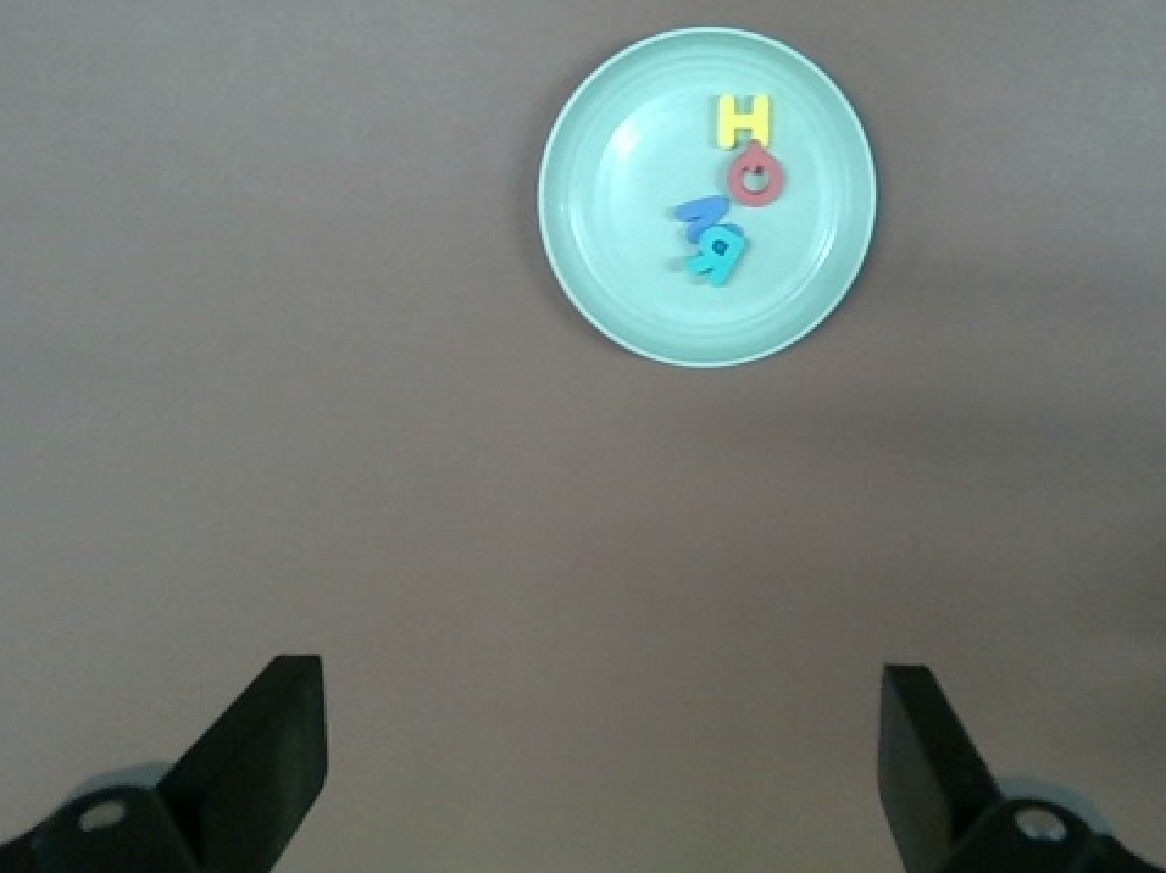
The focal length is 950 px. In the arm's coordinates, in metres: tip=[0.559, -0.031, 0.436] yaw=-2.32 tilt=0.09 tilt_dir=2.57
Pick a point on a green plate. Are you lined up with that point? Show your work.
Green plate: pixel (608, 281)
Where the gripper would land: (635, 334)
Gap right in the image ≈ -0.017 m
Gap up in the image ≈ 0.032 m
Image right, in the arm's axes = (cos(yaw), sin(yaw)) = (cos(-2.32), sin(-2.32)) = (-0.681, -0.732)
Image up, in the arm's axes = (-sin(yaw), cos(yaw)) = (0.732, -0.681)
Move = gap right × image right + gap up × image up = -0.017 × (-0.681, -0.732) + 0.032 × (0.732, -0.681) = (0.035, -0.009) m
Target = tip + move = (0.559, -0.031) + (0.035, -0.009) = (0.594, -0.040) m
Distance to move = √(0.035² + (-0.009)²) = 0.036 m
Lined up (within 0.02 m)? 0.036 ≥ 0.02, so no
